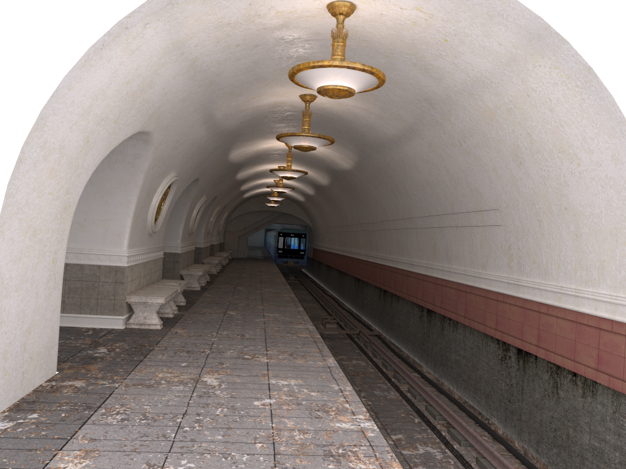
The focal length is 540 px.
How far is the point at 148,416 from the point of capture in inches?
181

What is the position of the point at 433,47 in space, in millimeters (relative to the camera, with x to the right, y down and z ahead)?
(1351, -2089, 6065)

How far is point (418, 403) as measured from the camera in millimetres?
8954

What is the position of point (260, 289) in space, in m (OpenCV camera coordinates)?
(-1.53, 1.60, 15.68)

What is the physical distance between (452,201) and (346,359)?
486 centimetres

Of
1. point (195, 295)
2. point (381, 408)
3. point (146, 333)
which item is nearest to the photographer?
point (146, 333)

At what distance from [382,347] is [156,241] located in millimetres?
6125

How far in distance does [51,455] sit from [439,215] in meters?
8.00

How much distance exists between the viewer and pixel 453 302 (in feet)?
32.0

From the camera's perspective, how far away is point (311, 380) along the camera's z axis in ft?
19.9

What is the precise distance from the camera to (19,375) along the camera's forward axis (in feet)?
15.7

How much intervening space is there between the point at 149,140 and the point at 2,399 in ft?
13.2

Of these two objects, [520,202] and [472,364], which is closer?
[520,202]

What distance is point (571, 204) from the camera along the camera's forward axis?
597cm

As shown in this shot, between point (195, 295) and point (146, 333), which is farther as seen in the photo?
point (195, 295)

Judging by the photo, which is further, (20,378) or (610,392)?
(610,392)

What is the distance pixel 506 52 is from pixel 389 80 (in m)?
2.42

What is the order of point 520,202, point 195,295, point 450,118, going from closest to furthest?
1. point 520,202
2. point 450,118
3. point 195,295

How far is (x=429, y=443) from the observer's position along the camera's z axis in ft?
24.7

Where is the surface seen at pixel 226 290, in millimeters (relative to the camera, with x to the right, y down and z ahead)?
(-2386, 1543, 14951)

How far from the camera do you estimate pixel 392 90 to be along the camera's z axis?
788cm

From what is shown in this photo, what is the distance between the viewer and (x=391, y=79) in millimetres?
7503

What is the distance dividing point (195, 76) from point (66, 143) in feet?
7.01
